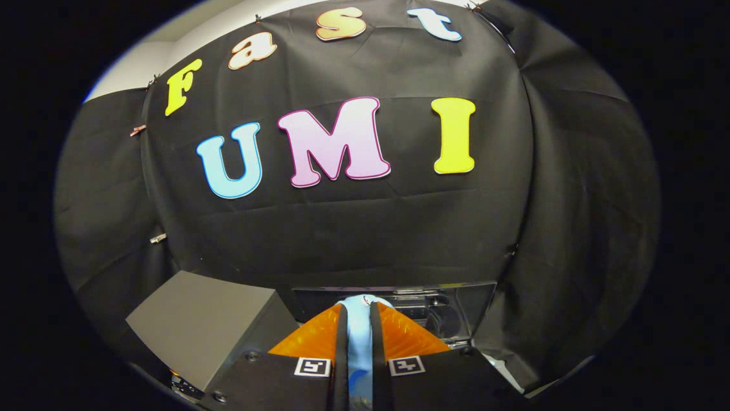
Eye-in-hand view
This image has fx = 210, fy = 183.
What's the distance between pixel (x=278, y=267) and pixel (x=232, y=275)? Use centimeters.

33.3cm

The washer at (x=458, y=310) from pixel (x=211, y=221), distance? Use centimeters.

101.1cm

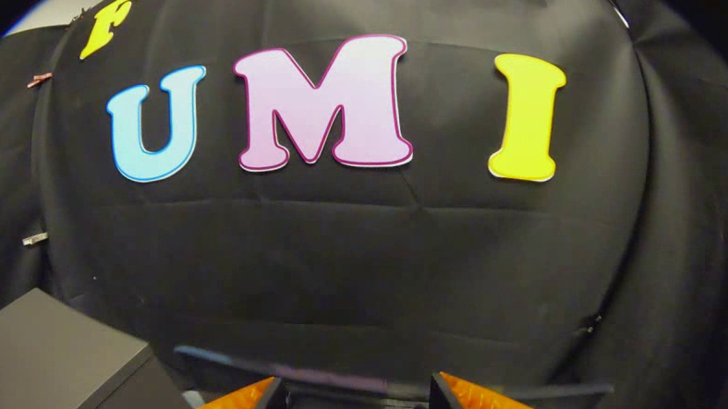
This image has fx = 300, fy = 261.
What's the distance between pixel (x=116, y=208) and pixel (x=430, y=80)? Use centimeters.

86.6cm

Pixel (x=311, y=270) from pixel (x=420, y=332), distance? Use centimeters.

32.5cm

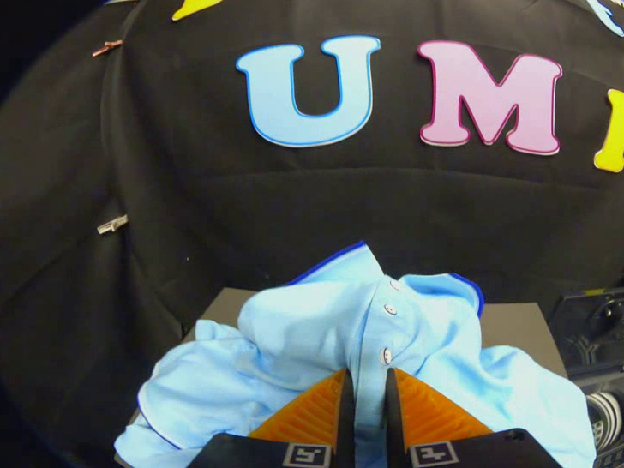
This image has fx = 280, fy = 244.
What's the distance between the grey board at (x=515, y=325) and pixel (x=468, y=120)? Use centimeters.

52.9cm

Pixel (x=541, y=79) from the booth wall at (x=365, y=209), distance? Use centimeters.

60.3cm

